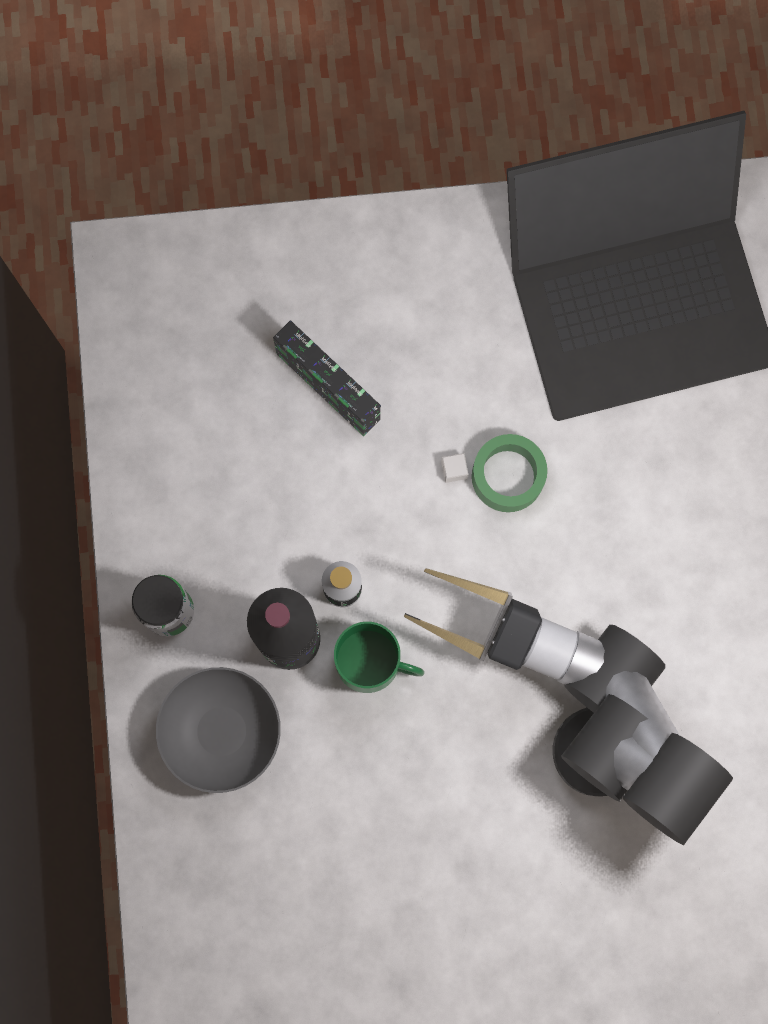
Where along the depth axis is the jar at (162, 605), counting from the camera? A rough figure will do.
2.2m
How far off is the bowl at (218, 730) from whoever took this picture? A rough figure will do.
2.3m
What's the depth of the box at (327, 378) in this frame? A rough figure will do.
2.3m
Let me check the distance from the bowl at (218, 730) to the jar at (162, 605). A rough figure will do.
0.2m
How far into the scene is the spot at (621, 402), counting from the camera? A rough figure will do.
2.4m
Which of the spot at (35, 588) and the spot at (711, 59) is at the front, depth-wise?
The spot at (35, 588)
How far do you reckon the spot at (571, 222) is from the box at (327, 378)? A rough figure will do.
0.4m
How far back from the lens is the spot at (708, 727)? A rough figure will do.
2.3m
